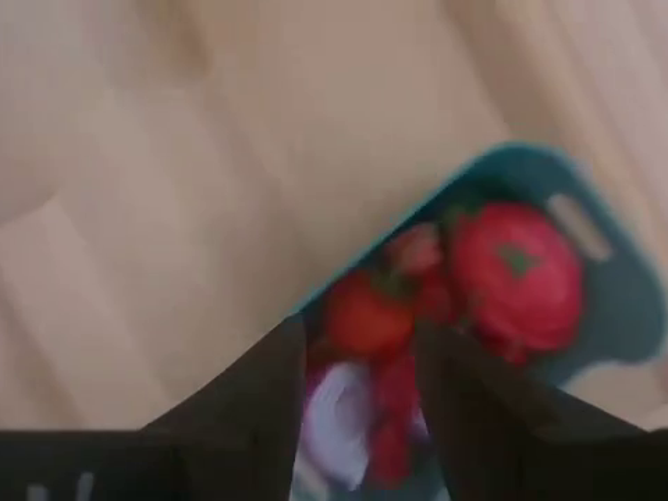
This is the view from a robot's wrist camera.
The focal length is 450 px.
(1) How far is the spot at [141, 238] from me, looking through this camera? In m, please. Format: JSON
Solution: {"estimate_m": 0.212}
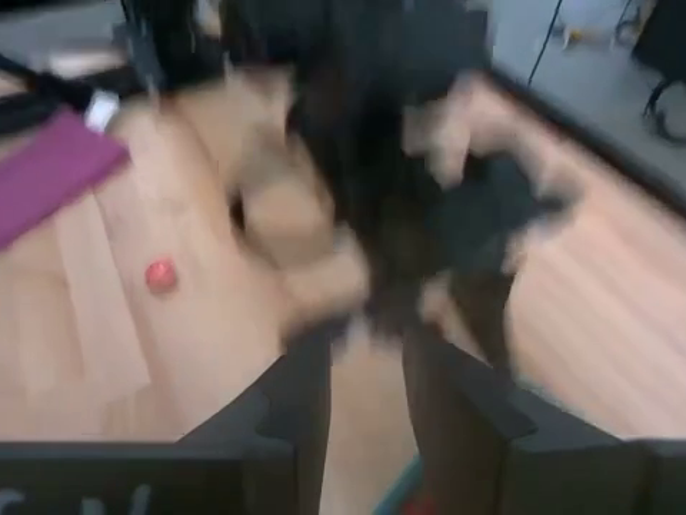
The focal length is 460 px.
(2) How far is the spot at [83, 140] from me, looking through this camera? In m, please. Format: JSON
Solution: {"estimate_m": 0.541}
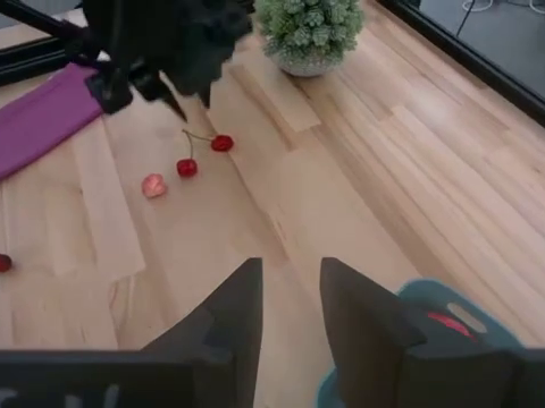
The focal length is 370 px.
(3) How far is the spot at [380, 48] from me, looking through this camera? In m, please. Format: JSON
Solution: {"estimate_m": 0.602}
